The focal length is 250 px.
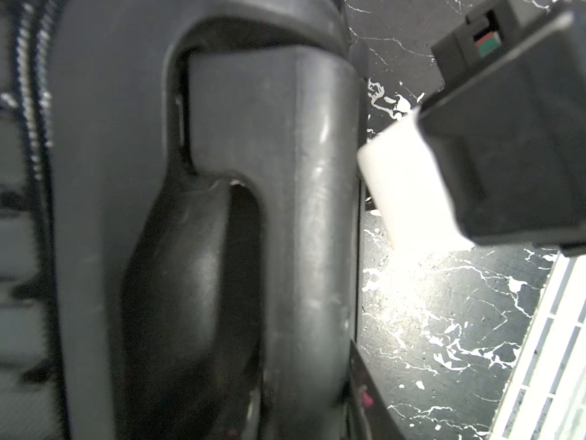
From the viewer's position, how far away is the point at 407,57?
0.238 metres

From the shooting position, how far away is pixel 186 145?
0.209ft

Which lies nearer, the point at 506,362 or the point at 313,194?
the point at 313,194

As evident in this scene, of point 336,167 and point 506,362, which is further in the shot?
point 506,362

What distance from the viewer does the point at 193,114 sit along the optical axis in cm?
6.2

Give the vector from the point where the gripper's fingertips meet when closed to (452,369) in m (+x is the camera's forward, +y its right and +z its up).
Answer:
(0.163, 0.167, -0.103)

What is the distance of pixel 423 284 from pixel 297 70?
0.855 ft

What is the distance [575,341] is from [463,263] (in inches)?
5.70

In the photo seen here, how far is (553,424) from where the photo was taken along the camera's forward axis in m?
0.255

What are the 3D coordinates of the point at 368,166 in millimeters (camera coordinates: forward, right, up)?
(68, 21, 14)

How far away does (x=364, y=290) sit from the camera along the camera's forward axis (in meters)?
0.261

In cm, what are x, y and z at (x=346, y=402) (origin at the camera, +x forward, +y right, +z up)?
(7.4, 1.6, -5.1)

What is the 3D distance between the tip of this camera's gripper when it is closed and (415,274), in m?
0.202

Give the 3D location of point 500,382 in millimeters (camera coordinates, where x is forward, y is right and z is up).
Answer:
(256, 225, -164)

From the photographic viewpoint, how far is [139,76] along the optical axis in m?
0.054

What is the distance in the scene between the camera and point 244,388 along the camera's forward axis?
0.231 feet

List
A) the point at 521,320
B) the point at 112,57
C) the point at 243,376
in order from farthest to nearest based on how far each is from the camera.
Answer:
the point at 521,320
the point at 243,376
the point at 112,57

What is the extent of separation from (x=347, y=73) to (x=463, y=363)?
1.040 ft

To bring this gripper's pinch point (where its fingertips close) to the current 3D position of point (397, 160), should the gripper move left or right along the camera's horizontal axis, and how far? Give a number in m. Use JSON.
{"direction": "right", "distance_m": 0.020}

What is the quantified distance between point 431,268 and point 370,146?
0.769 ft

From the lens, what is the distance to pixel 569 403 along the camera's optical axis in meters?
0.252

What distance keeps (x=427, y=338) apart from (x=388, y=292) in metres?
0.064

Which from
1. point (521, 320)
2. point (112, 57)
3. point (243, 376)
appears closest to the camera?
point (112, 57)

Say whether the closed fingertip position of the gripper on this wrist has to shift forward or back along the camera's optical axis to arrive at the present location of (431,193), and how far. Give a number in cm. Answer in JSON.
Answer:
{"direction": "back", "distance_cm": 4.0}

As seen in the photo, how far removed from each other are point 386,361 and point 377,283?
0.081 m

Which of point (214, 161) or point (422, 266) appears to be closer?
point (214, 161)

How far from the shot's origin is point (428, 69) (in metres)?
0.237
